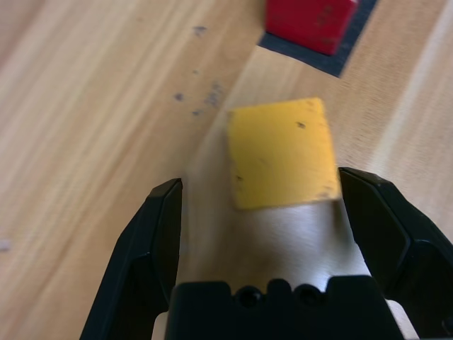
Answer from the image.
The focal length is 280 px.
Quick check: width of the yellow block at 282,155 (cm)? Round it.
roughly 4 centimeters

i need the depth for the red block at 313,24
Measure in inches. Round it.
Around 5 inches.

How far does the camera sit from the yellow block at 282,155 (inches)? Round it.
The yellow block at 282,155 sits about 5 inches away.

